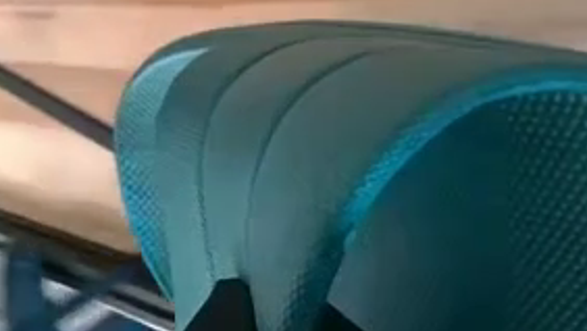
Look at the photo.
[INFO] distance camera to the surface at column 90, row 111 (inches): 11.9
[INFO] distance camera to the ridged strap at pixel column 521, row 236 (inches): 4.8
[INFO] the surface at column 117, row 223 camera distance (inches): 12.8
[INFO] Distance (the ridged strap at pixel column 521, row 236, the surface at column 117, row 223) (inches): 9.4
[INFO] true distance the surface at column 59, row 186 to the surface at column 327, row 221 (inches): 11.6
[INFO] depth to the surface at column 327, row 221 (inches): 3.1
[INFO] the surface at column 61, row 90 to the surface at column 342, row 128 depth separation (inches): 8.7
